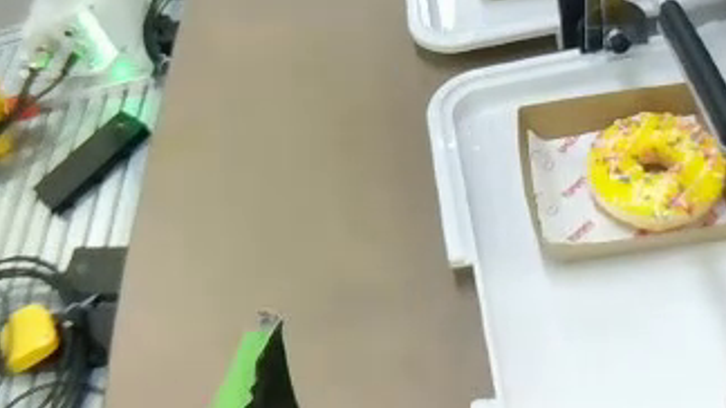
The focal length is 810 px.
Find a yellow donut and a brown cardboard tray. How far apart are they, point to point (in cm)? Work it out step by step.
Yellow donut: at (657, 167), depth ≈ 53.8 cm
Brown cardboard tray: at (556, 119), depth ≈ 59.4 cm
Difference in the image plane ≈ 7.0 cm
Depth difference = 59.4 - 53.8 = 5.6 cm
Total distance = √(difference in the image plane² + depth difference²) = √(7.0² + 5.6²) = 9.0 cm
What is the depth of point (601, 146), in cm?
55.0
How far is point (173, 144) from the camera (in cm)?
67.5
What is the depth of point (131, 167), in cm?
88.8
